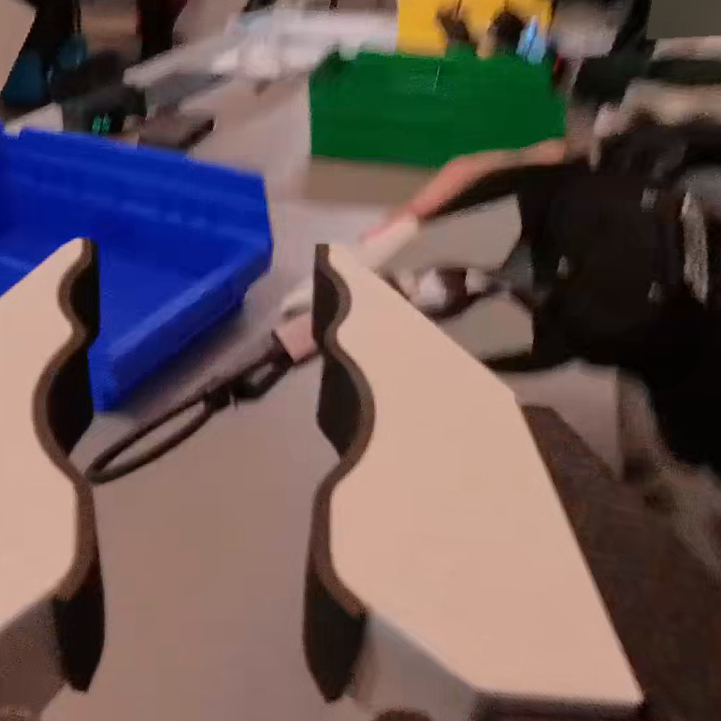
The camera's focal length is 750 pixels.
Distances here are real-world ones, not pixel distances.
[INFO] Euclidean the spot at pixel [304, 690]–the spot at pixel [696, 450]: 22.0 cm
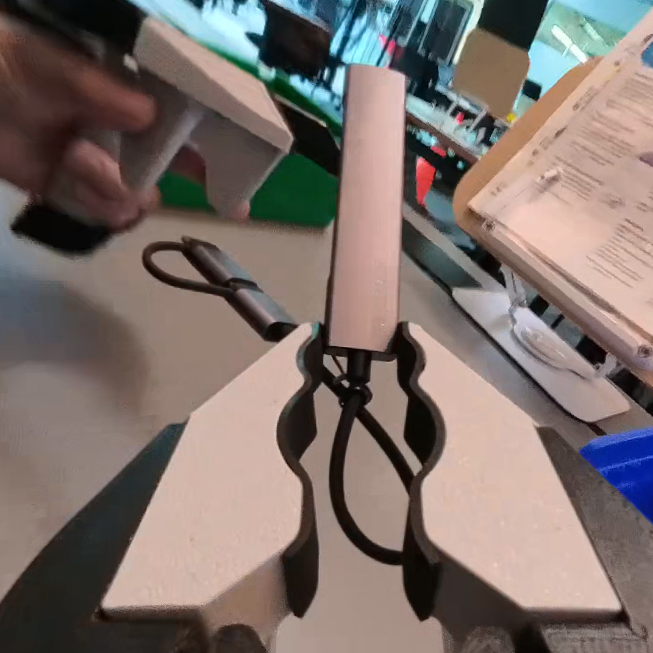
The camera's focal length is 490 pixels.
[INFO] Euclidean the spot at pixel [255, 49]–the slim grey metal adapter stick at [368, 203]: 423.0 cm
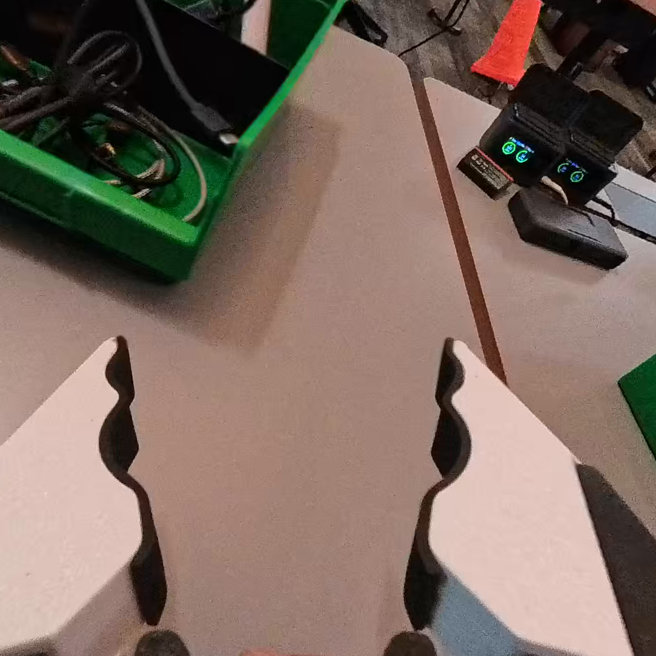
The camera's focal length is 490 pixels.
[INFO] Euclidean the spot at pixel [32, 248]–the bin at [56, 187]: 4.6 cm
